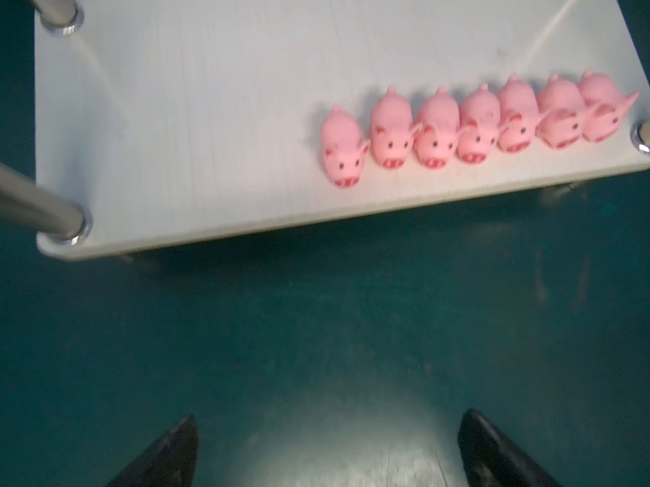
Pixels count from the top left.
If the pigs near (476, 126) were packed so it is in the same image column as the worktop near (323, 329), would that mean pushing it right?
no

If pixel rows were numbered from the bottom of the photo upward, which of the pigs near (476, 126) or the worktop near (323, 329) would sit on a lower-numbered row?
the worktop

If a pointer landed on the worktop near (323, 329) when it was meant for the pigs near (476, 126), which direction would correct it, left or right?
right

